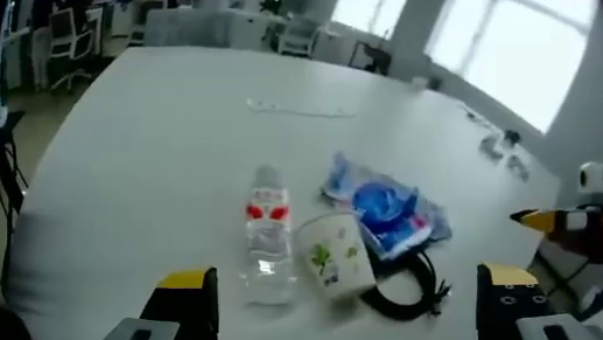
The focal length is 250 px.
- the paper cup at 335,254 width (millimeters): 64
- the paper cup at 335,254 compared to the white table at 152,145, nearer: paper cup
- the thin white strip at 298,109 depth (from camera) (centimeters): 60.1
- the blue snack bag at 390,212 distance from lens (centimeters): 32.3
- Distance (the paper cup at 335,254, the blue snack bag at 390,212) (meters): 0.124
